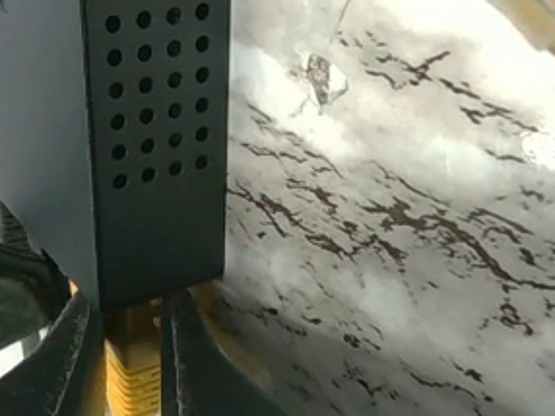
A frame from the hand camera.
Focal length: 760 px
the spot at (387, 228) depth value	10.2 centimetres
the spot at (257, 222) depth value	12.7 centimetres
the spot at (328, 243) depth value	11.3 centimetres
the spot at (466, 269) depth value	9.3 centimetres
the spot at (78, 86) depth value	11.1 centimetres
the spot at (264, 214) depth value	12.5 centimetres
